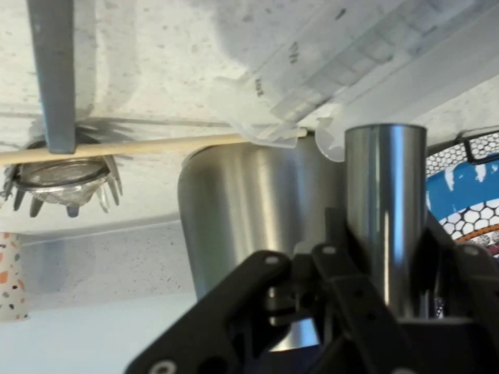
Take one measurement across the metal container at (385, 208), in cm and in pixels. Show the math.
Real size ≈ 2.8 cm
Edge pixels: (346, 219), (425, 219)
Size in pixels = 425 - 346 = 79 px
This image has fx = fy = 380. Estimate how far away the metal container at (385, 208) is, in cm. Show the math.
Depth = focal length · real size / size in pixels = 380 · 2.8 / 79 = 13.5 cm
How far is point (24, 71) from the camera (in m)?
0.158
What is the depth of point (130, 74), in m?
0.168
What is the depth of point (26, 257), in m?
0.573
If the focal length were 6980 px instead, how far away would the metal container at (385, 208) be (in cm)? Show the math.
Depth = focal length · real size / size in pixels = 6980 · 2.8 / 79 = 247.4 cm
